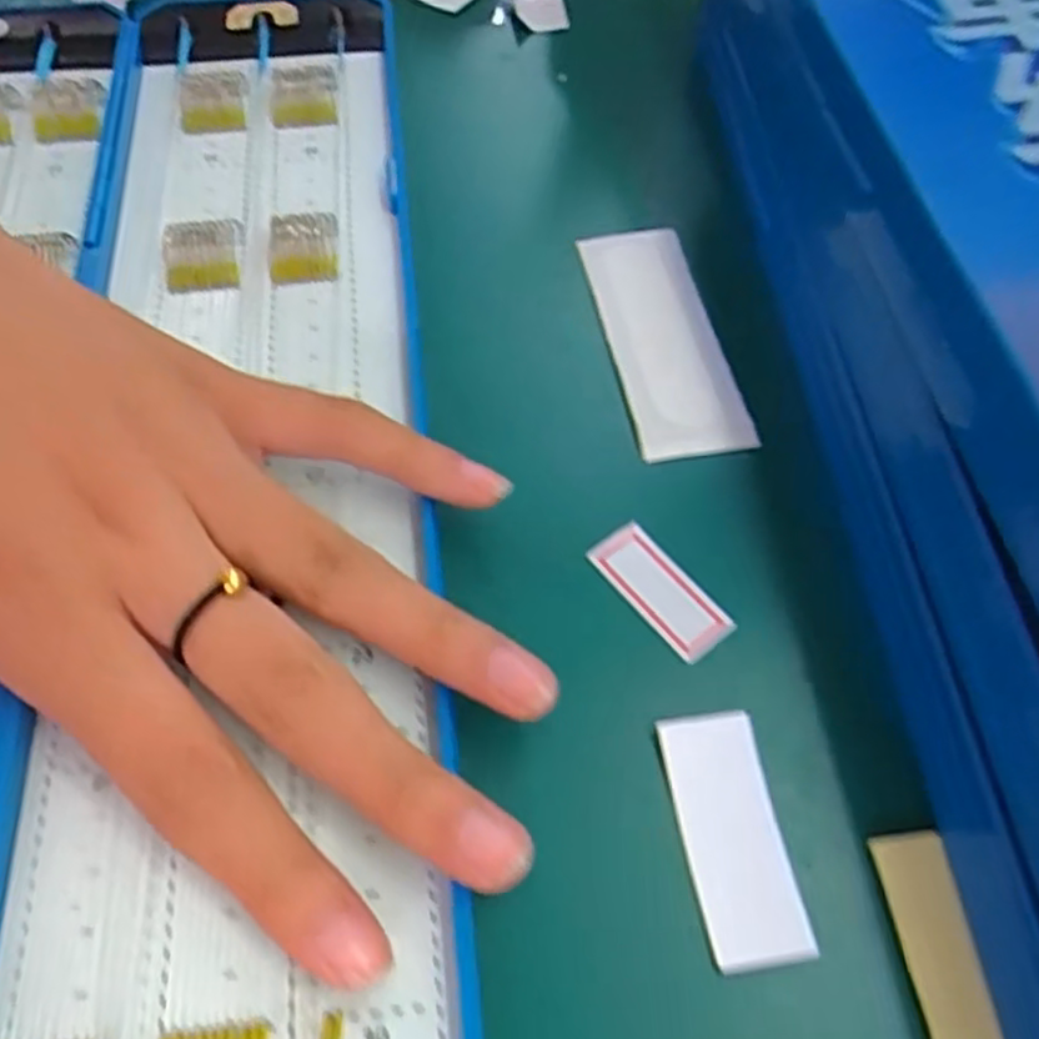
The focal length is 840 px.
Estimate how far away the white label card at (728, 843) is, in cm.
16.4
